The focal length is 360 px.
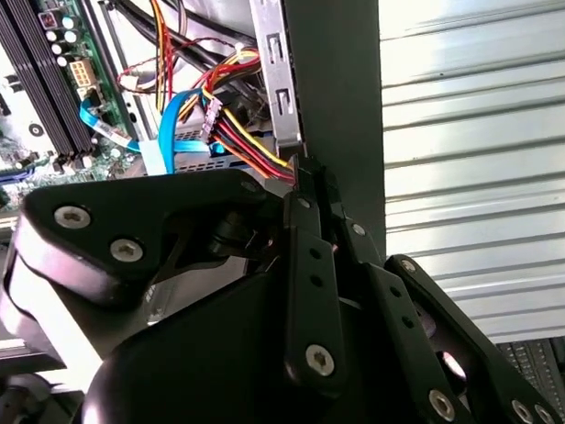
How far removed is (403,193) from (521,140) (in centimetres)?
12.1

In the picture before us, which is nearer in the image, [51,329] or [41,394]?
[51,329]

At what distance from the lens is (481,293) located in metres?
0.454

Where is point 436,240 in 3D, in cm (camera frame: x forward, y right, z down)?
(41.3, 17.5, 3.3)

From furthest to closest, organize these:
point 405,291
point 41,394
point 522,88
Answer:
point 41,394, point 522,88, point 405,291

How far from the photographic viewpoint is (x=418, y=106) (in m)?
0.333

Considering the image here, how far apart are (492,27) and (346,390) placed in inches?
13.20

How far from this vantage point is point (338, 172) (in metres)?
0.174

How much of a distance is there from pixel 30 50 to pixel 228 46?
0.155 meters

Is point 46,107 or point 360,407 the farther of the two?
point 46,107

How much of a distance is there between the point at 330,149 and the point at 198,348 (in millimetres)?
122

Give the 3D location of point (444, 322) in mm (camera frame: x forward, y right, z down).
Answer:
(103, 46, 32)

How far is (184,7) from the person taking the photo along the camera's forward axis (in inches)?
11.16

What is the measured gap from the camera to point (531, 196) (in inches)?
15.13

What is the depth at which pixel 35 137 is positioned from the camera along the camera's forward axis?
1.063 ft

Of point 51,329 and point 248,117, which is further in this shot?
point 248,117

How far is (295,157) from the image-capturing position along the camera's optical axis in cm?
16.0

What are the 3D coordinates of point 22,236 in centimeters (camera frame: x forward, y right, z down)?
(6.9, -5.0, 0.5)

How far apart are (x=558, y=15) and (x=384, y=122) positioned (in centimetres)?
15.7

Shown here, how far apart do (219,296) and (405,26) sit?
299 mm

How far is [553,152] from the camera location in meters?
0.358

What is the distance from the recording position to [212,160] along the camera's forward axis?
0.256 metres

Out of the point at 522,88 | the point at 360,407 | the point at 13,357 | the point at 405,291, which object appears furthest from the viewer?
the point at 522,88
